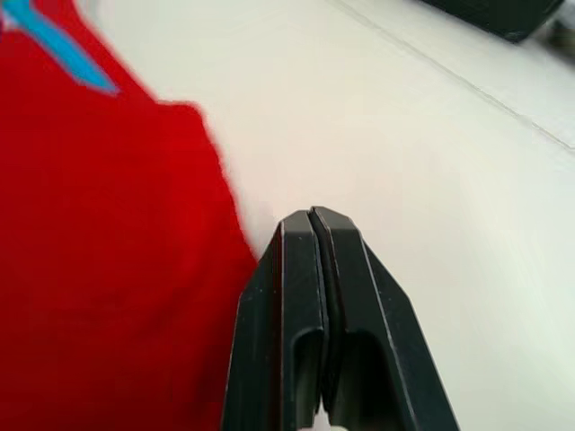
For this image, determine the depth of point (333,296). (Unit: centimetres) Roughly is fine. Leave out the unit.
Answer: 6
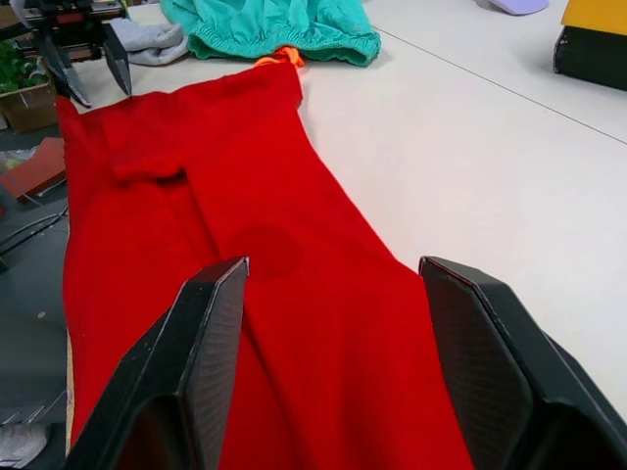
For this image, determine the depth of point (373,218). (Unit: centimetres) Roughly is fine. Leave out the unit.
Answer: 24
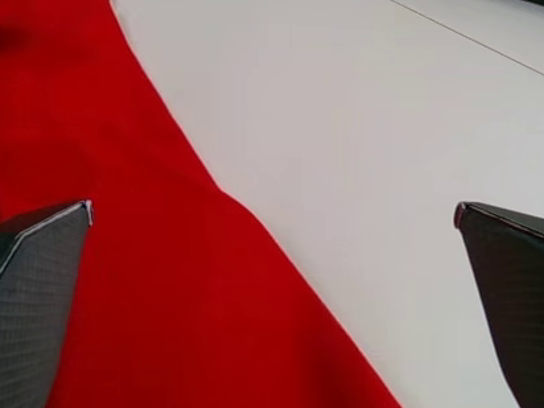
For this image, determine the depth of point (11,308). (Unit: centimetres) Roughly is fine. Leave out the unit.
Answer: 7
